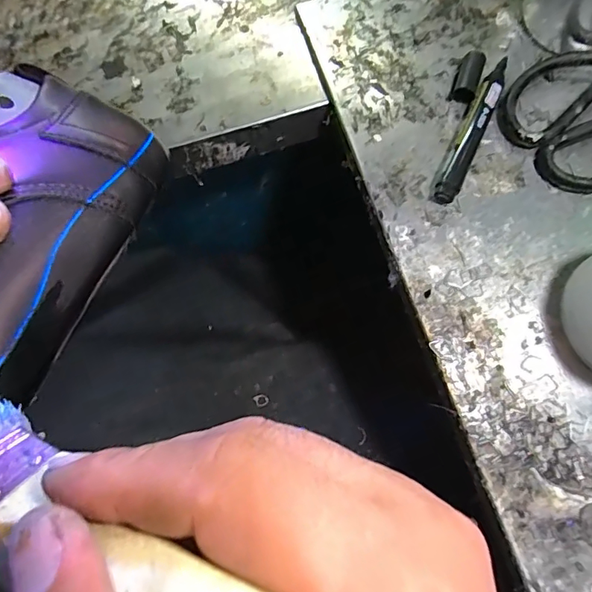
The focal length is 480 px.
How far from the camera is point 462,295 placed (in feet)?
1.042

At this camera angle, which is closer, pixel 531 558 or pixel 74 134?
pixel 74 134

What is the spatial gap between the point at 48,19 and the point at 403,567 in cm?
48.7

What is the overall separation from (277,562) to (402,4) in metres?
0.427

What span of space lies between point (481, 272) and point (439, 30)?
0.667ft

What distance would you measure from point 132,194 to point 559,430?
278mm

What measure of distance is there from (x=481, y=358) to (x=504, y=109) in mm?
184

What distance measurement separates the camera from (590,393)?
29.7cm

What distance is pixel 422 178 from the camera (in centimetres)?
34.3

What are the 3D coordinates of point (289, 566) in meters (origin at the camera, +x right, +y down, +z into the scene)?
(-0.001, 0.045, 0.079)

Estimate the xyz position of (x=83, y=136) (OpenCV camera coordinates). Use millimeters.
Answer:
(-95, -71, 213)

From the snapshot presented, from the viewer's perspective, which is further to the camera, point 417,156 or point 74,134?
point 417,156

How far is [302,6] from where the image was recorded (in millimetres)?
394

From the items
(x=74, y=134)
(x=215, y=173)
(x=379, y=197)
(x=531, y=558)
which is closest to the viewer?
(x=74, y=134)

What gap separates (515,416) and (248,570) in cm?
25.8

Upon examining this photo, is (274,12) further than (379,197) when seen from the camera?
Yes

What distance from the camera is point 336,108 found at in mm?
362

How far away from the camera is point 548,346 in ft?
1.007

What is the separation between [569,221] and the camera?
33.0 cm

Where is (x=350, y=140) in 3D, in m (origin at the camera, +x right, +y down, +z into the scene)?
(0.040, -0.115, 0.354)

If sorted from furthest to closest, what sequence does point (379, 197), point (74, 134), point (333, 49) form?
point (333, 49), point (379, 197), point (74, 134)

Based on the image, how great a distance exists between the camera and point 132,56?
1.288 ft

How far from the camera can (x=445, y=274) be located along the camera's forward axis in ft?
1.058
